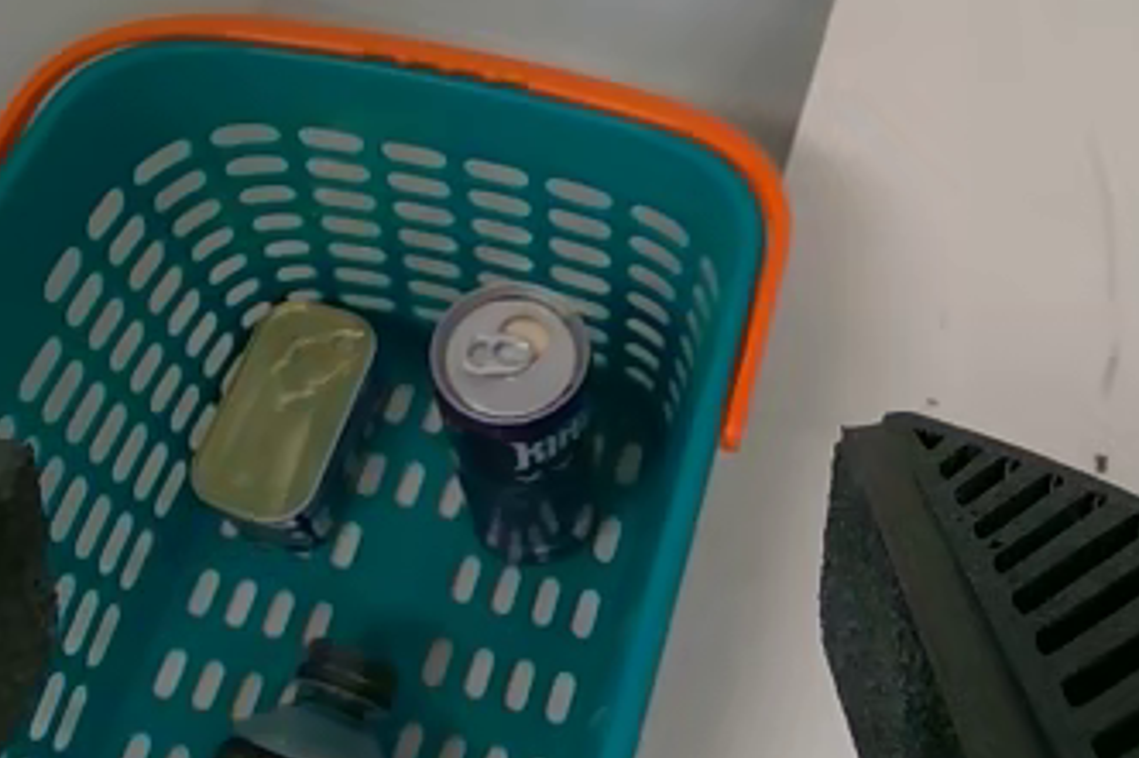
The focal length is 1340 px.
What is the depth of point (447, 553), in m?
0.588
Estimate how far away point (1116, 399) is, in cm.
45.2
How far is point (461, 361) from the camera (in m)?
0.460
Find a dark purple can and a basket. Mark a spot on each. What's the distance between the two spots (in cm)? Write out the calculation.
Dark purple can: pixel (509, 354), depth ~ 46.1 cm
Basket: pixel (190, 176), depth ~ 53.5 cm
Offset in the image plane ~ 14.6 cm
Depth offset = 53.5 - 46.1 = 7.4 cm
Distance = sqrt(offset in the image plane**2 + depth offset**2) = sqrt(14.6**2 + 7.4**2) = 16.4 cm
